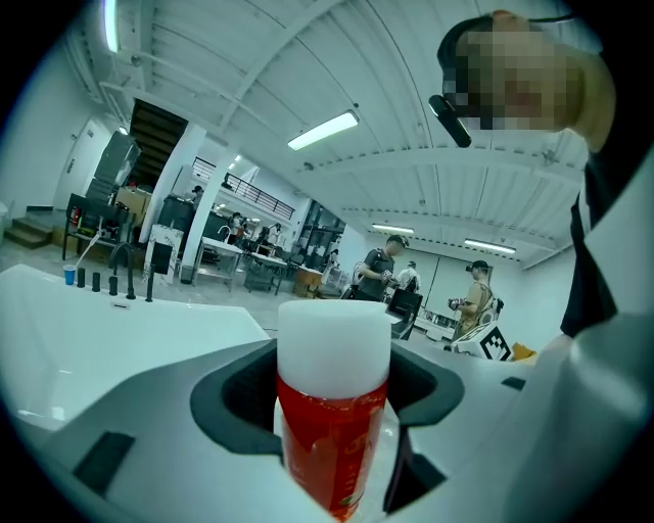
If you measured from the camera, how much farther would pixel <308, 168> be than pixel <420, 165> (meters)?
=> It's 0.48 meters deeper.
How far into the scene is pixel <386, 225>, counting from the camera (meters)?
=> 4.09 meters, roughly.
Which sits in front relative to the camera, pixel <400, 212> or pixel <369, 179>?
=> Pixel <369, 179>, by the look of it.
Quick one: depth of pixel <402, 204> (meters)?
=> Estimated at 3.26 meters.
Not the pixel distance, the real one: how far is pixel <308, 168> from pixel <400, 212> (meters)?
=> Roughly 2.53 meters.
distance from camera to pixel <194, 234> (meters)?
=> It's about 2.09 meters away.
